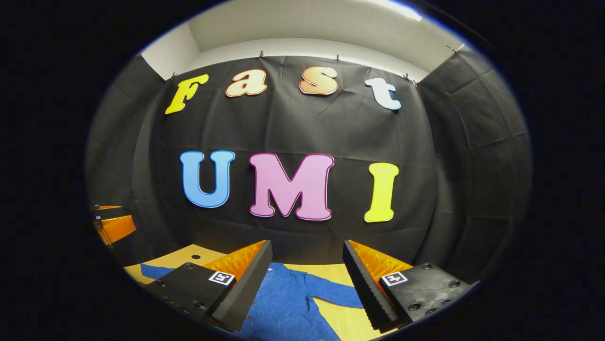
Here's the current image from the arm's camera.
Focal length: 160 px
- camera to point (231, 200) distance pls
- 63.1 centimetres
- In the actual world, point (360, 98) is how far from point (291, 237)?
- 85.7 centimetres
- Check: point (345, 220) nearer than 30 centimetres to camera? True or false?
- False
- Is point (312, 109) less than 90 centimetres away from where the picture was taken? True or false?
- True
- Point (360, 98) — depth?
- 65.9 centimetres
